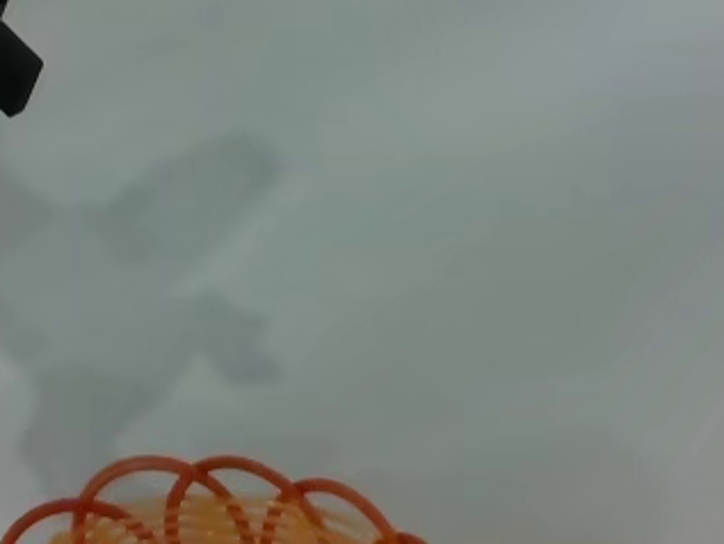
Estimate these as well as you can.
Q: Depth of the spot at [700, 10] from the viewer?
A: Close to 24.6 in.
Q: Could you work out the distance between the spot at [373, 177] and the spot at [613, 229]?
A: It's about 4.1 in.
Q: How far away does the spot at [174, 291] sit from the point where this was shot?
A: I'd estimate 20.8 in.
Q: In this picture, how far from the camera is the spot at [373, 177]?
A: The spot at [373, 177] sits about 22.3 in away.
Q: Need the camera-distance difference: the spot at [304, 104] minus the spot at [542, 254].
A: 4.4 in behind.
